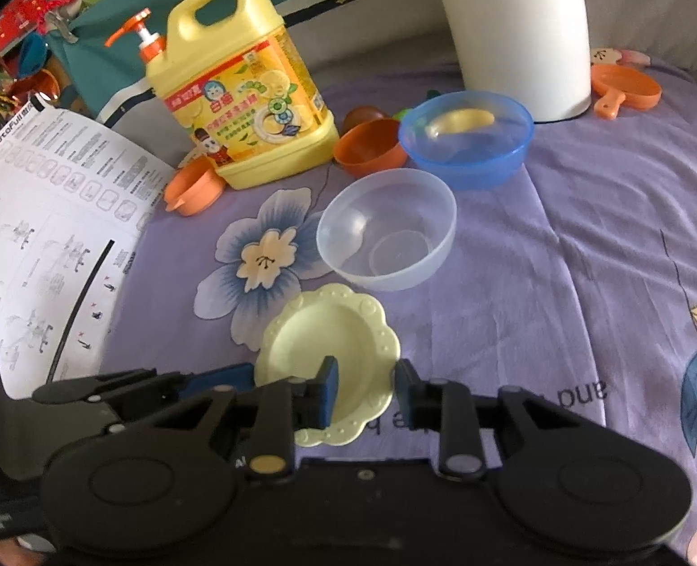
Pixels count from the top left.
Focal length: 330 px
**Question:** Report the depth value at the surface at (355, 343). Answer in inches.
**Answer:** approx. 6.4 inches

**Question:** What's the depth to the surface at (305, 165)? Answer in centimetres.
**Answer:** approx. 33.9 centimetres

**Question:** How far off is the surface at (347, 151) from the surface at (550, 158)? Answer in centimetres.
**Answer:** approx. 18.0 centimetres

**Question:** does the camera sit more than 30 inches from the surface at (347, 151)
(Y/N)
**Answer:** N

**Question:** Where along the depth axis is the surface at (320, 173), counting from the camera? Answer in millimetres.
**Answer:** approx. 333 millimetres

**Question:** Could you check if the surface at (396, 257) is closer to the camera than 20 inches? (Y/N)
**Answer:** Y

